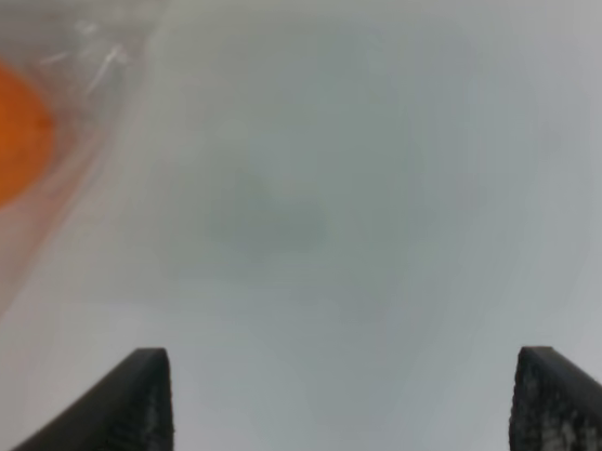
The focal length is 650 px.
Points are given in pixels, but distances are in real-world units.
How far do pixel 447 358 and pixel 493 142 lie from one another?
4.52 inches

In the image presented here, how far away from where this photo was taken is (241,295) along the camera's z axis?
342 mm

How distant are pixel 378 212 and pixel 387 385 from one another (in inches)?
3.50

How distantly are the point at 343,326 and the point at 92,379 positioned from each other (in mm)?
133

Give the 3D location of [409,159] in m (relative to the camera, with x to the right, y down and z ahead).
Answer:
(0.057, -0.035, 0.343)

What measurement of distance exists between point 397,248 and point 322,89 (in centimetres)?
9.4

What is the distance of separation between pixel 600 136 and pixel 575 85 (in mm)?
30

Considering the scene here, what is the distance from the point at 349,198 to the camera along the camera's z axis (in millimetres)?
343

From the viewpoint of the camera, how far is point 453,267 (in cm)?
33.5

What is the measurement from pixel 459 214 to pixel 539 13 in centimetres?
11.5

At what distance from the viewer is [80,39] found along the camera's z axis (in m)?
0.363

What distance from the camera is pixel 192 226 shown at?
34.8cm

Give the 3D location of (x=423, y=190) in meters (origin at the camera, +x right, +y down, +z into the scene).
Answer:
(0.065, -0.018, 0.341)

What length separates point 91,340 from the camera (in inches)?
13.60

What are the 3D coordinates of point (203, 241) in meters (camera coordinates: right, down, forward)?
(-0.052, 0.009, 0.346)

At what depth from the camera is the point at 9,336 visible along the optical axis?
1.157 feet

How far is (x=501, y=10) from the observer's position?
1.141 ft

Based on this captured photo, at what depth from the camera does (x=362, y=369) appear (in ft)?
1.091
